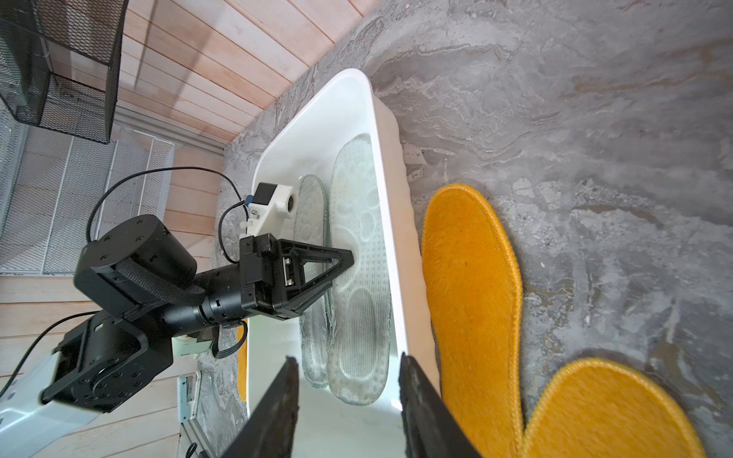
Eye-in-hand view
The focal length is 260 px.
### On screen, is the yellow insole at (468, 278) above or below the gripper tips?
above

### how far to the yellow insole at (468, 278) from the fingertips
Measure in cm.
about 14.6 centimetres

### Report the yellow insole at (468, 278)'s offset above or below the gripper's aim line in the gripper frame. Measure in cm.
4.0 centimetres down

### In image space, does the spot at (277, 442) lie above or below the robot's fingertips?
below

